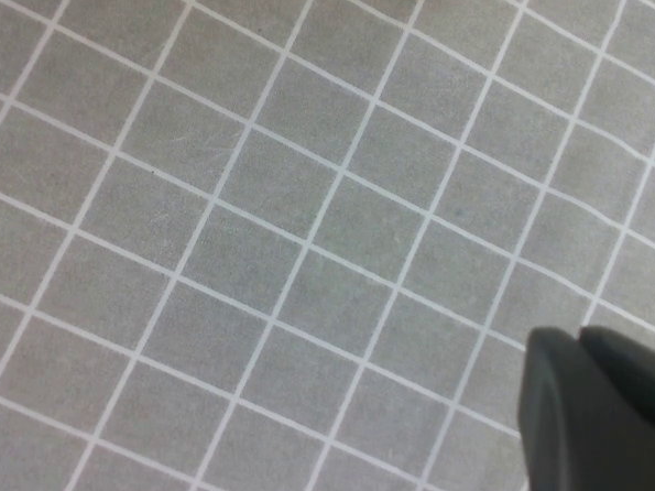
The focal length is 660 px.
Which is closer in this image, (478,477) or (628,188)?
(478,477)

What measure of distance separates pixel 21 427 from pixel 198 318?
0.284ft

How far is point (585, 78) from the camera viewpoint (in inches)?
13.86

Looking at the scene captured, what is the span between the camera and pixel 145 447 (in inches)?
11.49

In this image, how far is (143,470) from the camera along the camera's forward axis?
11.46 inches

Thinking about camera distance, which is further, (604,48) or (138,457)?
(604,48)

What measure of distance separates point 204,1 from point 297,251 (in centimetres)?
12.5

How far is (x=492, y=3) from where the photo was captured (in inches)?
13.54

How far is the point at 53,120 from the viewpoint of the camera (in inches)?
11.61

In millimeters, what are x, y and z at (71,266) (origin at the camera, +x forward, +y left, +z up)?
(291, 113, -9)

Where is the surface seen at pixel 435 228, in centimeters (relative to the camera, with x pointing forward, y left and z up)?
(32.8, -5.3, 0.8)

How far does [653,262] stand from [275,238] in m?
0.199

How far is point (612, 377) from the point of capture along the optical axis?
0.302 ft

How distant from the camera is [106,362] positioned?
291 millimetres

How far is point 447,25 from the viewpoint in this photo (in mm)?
338

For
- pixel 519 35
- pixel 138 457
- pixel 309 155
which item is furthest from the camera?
pixel 519 35

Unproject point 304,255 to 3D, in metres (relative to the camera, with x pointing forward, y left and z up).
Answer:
(0.313, 0.011, -0.005)

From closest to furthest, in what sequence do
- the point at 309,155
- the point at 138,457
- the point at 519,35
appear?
the point at 138,457 → the point at 309,155 → the point at 519,35

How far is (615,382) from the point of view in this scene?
90 mm

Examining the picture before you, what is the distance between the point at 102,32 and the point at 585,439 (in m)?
0.290

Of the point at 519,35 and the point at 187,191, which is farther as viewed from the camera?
the point at 519,35

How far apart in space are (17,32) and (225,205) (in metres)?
0.118

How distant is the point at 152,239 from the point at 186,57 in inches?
3.39
